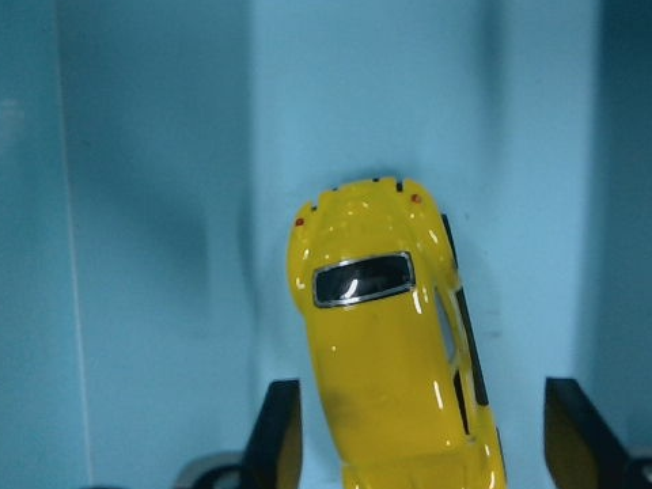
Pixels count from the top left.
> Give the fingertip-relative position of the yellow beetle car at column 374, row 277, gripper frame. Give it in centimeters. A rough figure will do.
1 centimeter left, 3 centimeters up, 0 centimeters forward
